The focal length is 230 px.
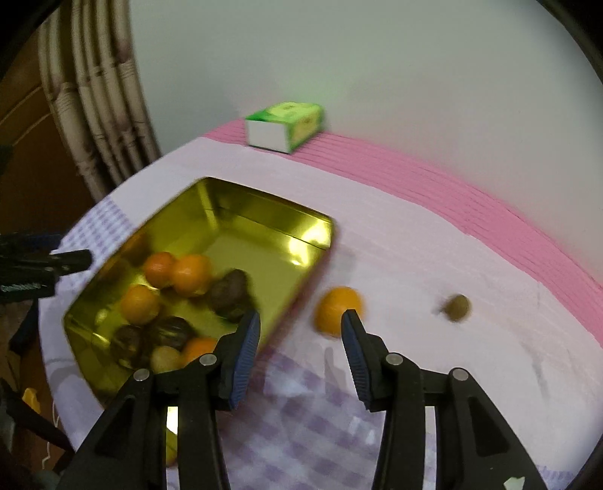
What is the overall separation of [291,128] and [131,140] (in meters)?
0.94

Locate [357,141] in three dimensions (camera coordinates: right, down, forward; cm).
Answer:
(11.4, -22.1, 40.8)

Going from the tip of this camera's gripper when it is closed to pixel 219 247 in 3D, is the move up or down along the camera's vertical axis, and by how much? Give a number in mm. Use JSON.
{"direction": "up", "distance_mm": 44}

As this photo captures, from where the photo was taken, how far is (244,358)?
0.285 feet

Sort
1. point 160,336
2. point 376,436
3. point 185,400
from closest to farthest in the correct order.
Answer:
point 185,400, point 376,436, point 160,336

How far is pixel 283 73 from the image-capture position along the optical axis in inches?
15.19

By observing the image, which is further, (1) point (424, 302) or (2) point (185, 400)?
(1) point (424, 302)

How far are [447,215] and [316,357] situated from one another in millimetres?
260

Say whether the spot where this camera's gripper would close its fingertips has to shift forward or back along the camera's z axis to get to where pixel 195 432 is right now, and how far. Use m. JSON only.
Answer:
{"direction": "back", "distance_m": 0.084}

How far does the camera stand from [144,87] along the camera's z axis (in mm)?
653

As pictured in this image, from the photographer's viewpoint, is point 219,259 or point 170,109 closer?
point 219,259

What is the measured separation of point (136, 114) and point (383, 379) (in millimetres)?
1233

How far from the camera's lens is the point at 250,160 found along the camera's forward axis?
0.36 m

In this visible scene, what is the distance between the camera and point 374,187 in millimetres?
309

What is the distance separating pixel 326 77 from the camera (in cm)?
34.9

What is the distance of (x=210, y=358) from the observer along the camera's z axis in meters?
0.08

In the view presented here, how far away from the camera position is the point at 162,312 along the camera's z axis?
193 millimetres

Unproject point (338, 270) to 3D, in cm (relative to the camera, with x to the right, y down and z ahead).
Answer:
(3.7, 1.6, 22.3)

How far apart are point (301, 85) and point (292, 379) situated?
1.649 ft

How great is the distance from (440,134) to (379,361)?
403 mm

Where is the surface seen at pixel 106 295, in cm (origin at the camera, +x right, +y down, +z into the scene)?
(-20.3, 4.3, 17.7)

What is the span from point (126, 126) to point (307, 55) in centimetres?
92.0

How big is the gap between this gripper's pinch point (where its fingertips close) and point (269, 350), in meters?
0.07

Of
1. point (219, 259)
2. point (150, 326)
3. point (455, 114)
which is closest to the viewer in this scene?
point (150, 326)

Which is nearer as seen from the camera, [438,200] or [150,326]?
[150,326]

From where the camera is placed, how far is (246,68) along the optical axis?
0.41m

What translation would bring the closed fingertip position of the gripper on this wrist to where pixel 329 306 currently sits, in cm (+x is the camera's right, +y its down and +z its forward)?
(2.1, 0.2, 4.0)
